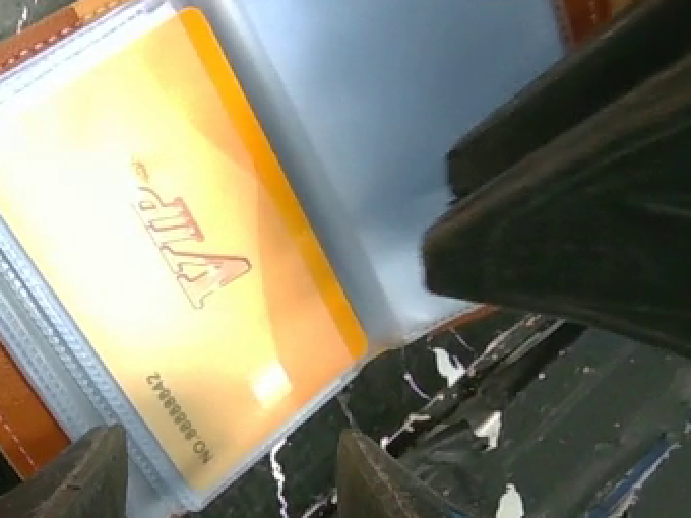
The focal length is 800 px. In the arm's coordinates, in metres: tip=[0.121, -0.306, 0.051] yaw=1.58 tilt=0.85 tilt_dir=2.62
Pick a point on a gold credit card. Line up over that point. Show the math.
Gold credit card: at (139, 183)
Going straight down, the gripper lands at: (178, 424)
Gap right in the picture ≈ -0.010 m
Gap up in the picture ≈ 0.050 m
Picture right, in the arm's axes = (cos(yaw), sin(yaw)) = (cos(1.58), sin(1.58)) = (-0.009, 1.000)
Picture up, in the arm's axes = (-sin(yaw), cos(yaw)) = (-1.000, -0.009)
Move = gap right × picture right + gap up × picture up = -0.010 × (-0.009, 1.000) + 0.050 × (-1.000, -0.009) = (-0.050, -0.010) m
Goal = tip + move = (0.121, -0.306) + (-0.050, -0.010) = (0.071, -0.316) m
Distance to move = √((-0.050)² + (-0.010)²) = 0.051 m
Lined up already (within 0.02 m)? 0.051 ≥ 0.02, so no
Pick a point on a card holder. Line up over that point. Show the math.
Card holder: at (360, 108)
Going straight down, the gripper lands at: (178, 424)
Gap right in the picture ≈ 0.037 m
Gap up in the picture ≈ 0.067 m
Picture right, in the arm's axes = (cos(yaw), sin(yaw)) = (cos(1.58), sin(1.58)) = (-0.009, 1.000)
Picture up, in the arm's axes = (-sin(yaw), cos(yaw)) = (-1.000, -0.009)
Move = gap right × picture right + gap up × picture up = 0.037 × (-0.009, 1.000) + 0.067 × (-1.000, -0.009) = (-0.067, 0.036) m
Goal = tip + move = (0.121, -0.306) + (-0.067, 0.036) = (0.054, -0.270) m
Distance to move = √((-0.067)² + 0.036²) = 0.076 m
Lined up already (within 0.02 m)? 0.076 ≥ 0.02, so no
